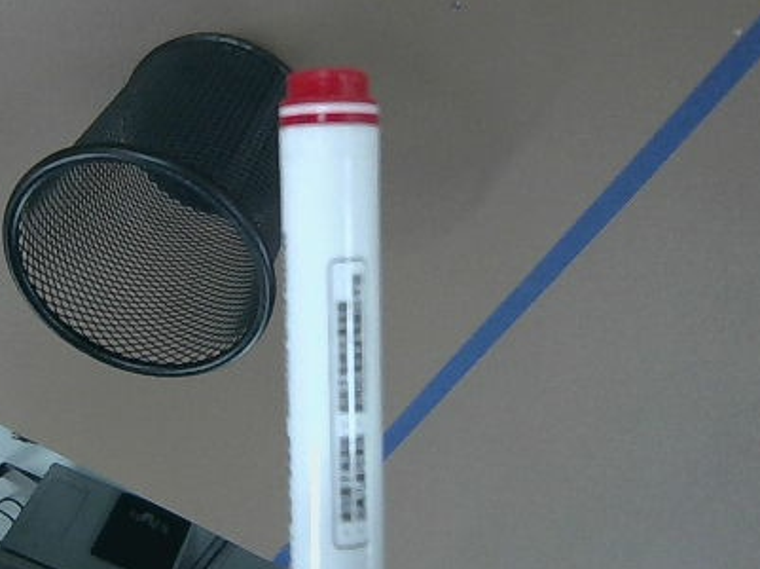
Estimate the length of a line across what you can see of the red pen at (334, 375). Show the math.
Physical size ~ 1.3 cm
Edges: (287, 376), (382, 375)
Size in the image = sqrt((382 - 287)**2 + (376 - 375)**2) = 95 px
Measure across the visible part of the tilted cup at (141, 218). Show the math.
Physical size ~ 12.1 cm
Edges: (135, 371), (149, 53)
Size in the image = sqrt((149 - 135)**2 + (371 - 53)**2) = 318 px
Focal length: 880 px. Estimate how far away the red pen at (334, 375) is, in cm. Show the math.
Distance from the camera = focal length * physical size / size in the image = 880 * 1.3 / 95 = 12.0 cm
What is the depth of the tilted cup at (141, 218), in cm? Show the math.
Distance from the camera = focal length * physical size / size in the image = 880 * 12.1 / 318 = 33.5 cm
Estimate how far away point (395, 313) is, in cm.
39.3
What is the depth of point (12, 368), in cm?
47.0
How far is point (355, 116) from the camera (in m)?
0.118
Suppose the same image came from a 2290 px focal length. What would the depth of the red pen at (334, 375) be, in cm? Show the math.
Distance from the camera = focal length * physical size / size in the image = 2290 * 1.3 / 95 = 31.3 cm
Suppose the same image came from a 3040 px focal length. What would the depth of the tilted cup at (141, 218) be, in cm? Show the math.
Distance from the camera = focal length * physical size / size in the image = 3040 * 12.1 / 318 = 115.7 cm
